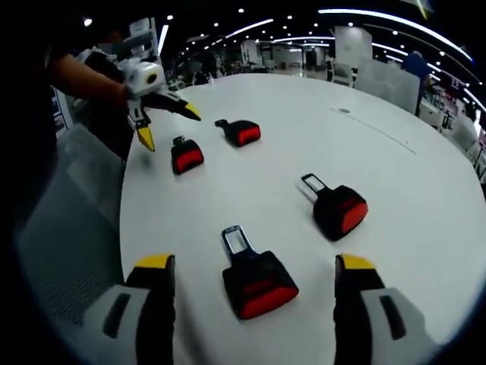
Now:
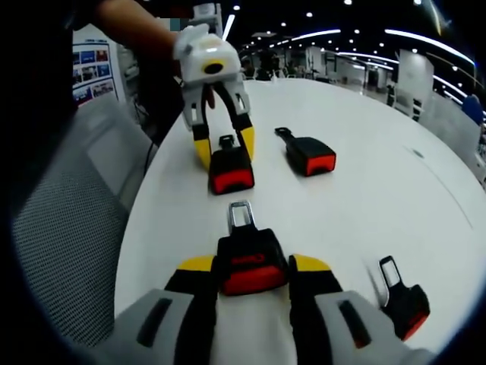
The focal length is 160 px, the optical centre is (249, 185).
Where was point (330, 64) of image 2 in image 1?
[266, 53]
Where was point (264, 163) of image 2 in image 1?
[210, 147]
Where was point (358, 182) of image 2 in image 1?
[282, 140]
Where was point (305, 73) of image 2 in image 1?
[242, 67]
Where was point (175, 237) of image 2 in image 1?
[158, 208]
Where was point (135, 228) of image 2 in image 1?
[126, 217]
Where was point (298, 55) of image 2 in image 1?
[234, 51]
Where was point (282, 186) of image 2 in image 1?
[225, 157]
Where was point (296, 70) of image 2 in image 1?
[233, 66]
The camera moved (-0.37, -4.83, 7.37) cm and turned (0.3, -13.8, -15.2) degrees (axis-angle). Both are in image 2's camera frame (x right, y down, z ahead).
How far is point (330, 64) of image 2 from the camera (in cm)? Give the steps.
Same point in image 1: (266, 53)
Lens distortion: too large to triangulate
Depth by eye ≈ 401.1 cm
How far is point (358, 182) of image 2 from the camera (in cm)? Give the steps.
Same point in image 1: (282, 140)
Lens distortion: too large to triangulate
Depth by eye ≈ 18.1 cm
